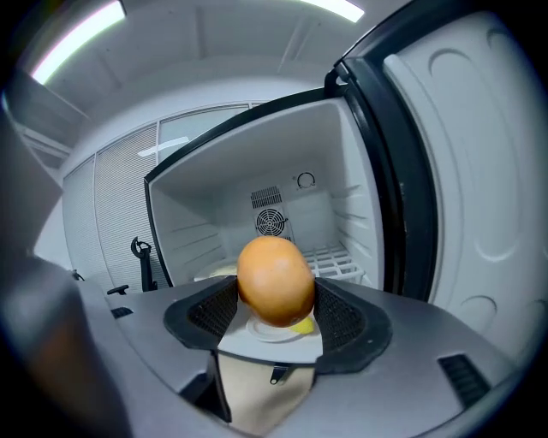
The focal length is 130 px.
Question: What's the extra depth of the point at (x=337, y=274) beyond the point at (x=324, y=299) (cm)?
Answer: 11.2cm

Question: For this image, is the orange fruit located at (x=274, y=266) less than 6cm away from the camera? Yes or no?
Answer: No

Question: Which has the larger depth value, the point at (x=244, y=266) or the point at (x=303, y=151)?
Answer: The point at (x=303, y=151)

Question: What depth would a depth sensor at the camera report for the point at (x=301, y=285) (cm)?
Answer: 7.7cm

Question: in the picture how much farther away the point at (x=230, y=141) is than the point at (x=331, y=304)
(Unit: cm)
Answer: 10.2cm

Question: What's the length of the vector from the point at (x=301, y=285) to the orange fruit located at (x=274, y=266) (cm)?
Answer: 2.2cm

